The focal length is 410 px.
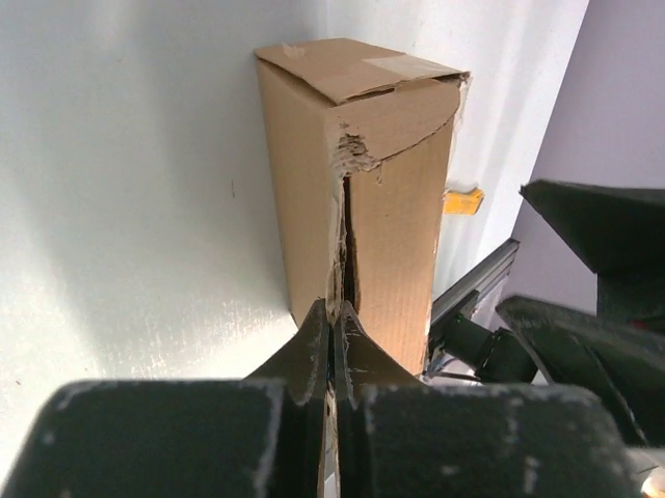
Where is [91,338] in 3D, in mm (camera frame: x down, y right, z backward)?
(45, -110, -191)

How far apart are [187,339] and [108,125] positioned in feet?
0.41

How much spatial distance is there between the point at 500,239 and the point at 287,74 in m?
0.61

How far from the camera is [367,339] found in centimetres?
10.5

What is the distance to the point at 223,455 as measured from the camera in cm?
3.5

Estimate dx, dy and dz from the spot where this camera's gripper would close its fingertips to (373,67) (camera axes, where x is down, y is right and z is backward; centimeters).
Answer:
(-8.5, 1.7, -1.4)

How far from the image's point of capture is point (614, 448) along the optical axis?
0.120 ft

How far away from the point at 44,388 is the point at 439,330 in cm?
48.5

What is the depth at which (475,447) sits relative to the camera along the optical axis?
0.114ft

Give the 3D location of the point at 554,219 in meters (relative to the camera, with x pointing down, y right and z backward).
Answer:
(-0.012, 0.125, -0.237)

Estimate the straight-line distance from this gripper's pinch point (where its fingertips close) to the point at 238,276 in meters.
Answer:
0.11

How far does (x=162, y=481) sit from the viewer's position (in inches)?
1.31

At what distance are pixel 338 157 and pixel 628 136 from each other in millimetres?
741

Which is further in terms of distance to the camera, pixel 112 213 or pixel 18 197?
pixel 112 213

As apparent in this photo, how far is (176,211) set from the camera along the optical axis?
0.20 meters

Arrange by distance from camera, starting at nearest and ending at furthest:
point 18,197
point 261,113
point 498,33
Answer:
point 18,197
point 261,113
point 498,33

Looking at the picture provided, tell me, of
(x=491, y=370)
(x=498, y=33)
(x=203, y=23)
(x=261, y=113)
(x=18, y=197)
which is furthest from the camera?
(x=491, y=370)

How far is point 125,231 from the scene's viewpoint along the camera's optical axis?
0.603ft

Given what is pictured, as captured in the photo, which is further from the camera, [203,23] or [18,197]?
[203,23]

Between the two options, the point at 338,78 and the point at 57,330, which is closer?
the point at 338,78

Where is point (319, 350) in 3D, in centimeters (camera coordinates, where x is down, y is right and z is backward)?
(2.5, -0.3, -9.8)

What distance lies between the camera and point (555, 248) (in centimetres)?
80.7

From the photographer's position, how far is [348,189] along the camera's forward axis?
124 mm

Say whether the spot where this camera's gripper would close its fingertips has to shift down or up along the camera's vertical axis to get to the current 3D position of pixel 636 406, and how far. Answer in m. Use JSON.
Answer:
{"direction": "down", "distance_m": 0.050}

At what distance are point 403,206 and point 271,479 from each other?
12.0cm

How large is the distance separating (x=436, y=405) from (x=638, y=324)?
22.9cm

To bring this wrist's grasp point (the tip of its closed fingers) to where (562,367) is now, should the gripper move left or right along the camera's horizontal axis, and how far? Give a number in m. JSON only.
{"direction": "right", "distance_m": 0.100}
